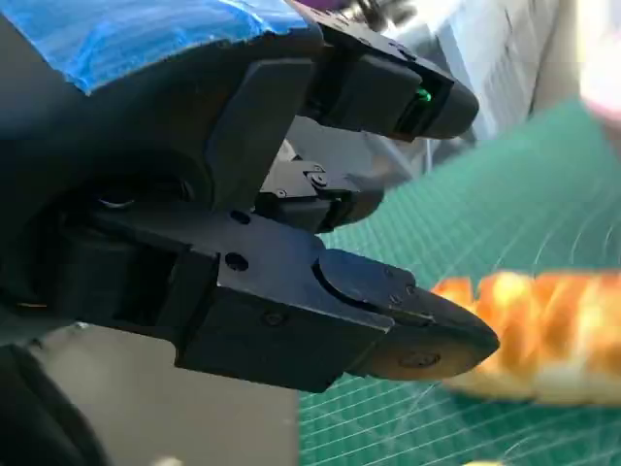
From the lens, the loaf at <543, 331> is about 0.17 m away.
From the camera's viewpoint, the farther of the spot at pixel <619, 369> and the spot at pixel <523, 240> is the spot at pixel <523, 240>.
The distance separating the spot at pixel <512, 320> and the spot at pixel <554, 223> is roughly 0.13 m.
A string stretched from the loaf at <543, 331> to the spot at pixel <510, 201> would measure 0.17 m.
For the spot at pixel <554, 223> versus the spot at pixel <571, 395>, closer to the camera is the spot at pixel <571, 395>.
